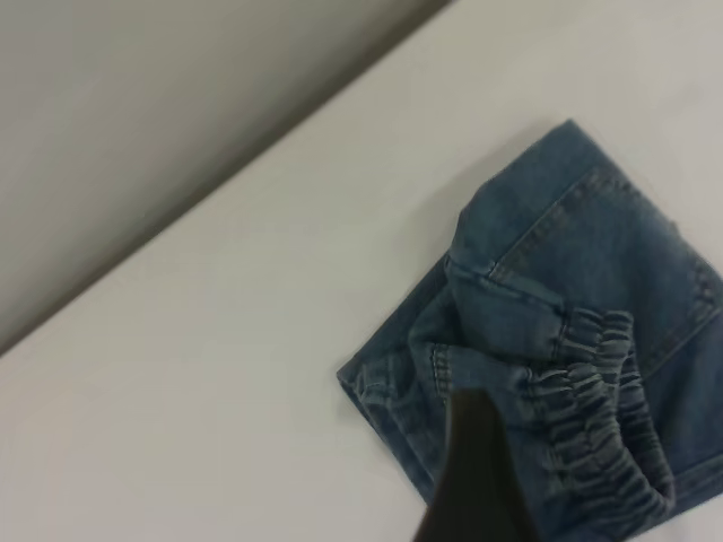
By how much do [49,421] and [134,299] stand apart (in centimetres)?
9.5

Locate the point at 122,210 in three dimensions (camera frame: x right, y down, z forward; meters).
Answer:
(-0.166, -0.046, 0.469)

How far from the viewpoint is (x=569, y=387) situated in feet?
1.228

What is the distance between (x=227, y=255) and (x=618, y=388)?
0.829 ft

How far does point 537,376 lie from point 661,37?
22.3cm

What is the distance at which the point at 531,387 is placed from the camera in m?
0.378

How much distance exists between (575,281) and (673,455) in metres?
0.108

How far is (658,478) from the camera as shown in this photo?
14.48 inches

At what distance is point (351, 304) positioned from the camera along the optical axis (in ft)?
1.423

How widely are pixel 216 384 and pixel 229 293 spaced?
0.059 meters

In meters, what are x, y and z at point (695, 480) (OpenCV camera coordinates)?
(0.179, 0.111, 0.383)

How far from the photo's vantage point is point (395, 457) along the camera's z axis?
0.410 metres

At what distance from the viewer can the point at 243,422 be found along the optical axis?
43.1cm

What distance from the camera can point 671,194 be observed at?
0.405 meters

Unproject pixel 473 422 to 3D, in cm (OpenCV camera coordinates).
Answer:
(1.7, 2.3, 11.0)

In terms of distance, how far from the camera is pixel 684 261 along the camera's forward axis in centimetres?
39.1

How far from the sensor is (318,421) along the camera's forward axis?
0.424 meters

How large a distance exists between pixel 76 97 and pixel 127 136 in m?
0.054
